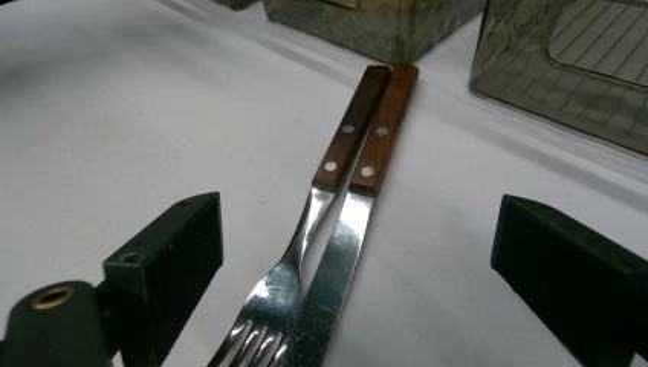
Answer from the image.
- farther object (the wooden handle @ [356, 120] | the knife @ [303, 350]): wooden handle
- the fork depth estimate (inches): 5
